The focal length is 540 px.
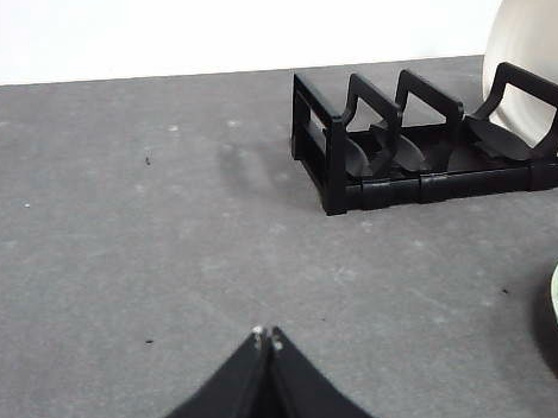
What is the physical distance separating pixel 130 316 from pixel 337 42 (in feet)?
1.942

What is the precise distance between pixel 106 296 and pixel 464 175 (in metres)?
0.291

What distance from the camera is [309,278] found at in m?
0.352

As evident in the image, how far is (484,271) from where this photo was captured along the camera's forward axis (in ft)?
1.183

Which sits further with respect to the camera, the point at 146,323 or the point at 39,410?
the point at 146,323

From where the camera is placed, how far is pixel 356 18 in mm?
784

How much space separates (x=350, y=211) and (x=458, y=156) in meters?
0.139

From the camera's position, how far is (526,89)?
1.593 ft

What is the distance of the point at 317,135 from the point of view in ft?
1.559

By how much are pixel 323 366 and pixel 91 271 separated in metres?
0.171

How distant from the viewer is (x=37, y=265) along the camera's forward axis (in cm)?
36.2

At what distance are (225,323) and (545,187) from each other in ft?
0.997

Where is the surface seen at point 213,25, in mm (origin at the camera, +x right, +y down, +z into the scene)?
(-88, -246, 739)

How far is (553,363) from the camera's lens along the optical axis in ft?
0.947

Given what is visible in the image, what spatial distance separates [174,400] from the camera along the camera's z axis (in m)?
0.264

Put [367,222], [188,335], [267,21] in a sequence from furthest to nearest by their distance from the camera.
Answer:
[267,21]
[367,222]
[188,335]

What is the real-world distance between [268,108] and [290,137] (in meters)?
0.089

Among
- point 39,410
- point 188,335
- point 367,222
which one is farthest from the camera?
point 367,222

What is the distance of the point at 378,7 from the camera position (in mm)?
784

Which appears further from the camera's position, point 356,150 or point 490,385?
point 356,150

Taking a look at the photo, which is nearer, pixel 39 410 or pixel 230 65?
pixel 39 410

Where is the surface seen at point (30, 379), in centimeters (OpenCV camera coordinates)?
(-12.9, 8.9, 27.5)

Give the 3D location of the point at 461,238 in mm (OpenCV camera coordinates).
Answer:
(132, 21, 396)
